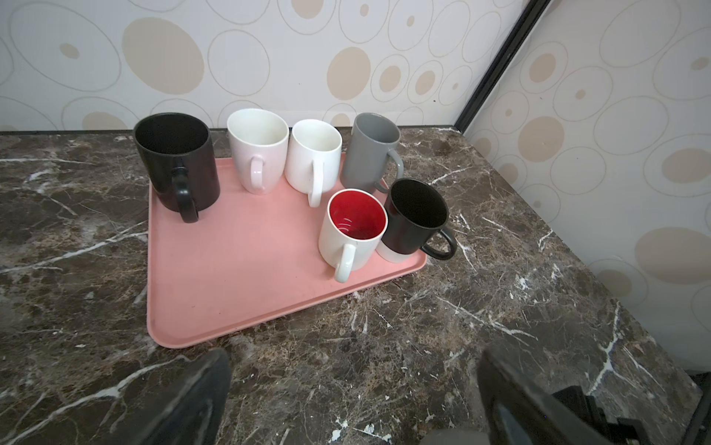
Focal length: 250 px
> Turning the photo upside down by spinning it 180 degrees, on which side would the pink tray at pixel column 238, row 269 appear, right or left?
Right
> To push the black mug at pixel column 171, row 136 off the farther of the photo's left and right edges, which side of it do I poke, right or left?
Left
